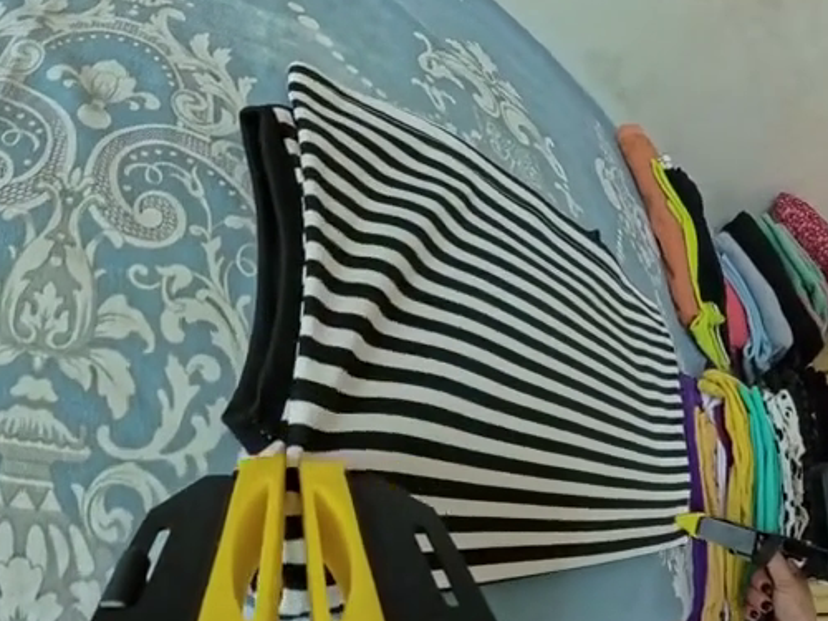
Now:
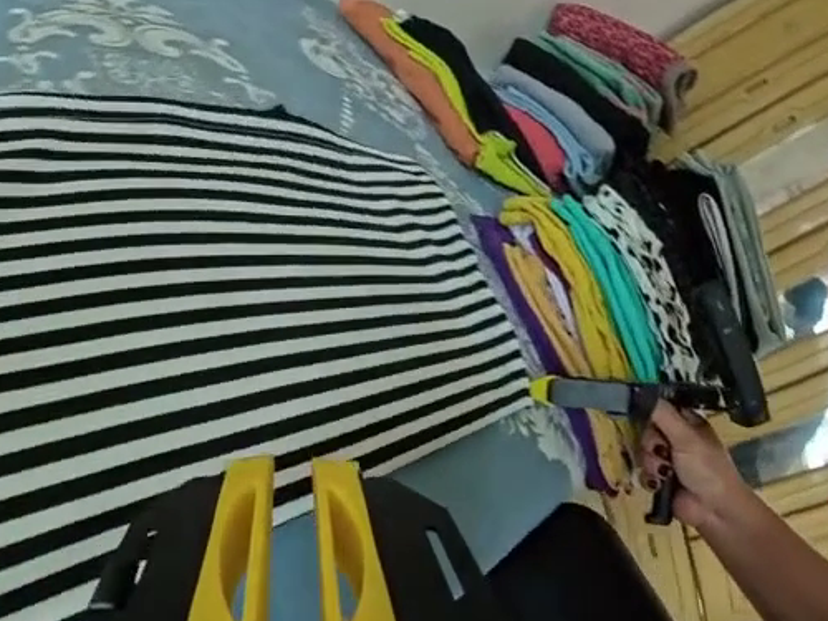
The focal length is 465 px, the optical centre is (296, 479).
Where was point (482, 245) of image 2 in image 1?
[684, 402]
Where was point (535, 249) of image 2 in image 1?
[716, 421]
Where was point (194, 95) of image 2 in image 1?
[542, 192]
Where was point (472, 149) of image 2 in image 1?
[692, 312]
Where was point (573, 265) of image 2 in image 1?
[742, 448]
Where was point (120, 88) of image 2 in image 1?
[500, 161]
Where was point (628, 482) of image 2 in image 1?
out of view
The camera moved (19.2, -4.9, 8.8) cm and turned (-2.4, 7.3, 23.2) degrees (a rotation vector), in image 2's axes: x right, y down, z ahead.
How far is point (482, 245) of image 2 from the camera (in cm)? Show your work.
Same point in image 1: (684, 402)
Lens distortion: too large to triangulate
Estimated depth ≈ 60.5 cm
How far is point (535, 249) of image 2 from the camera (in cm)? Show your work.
Same point in image 1: (716, 421)
Lens distortion: too large to triangulate
Estimated depth ≈ 61.6 cm
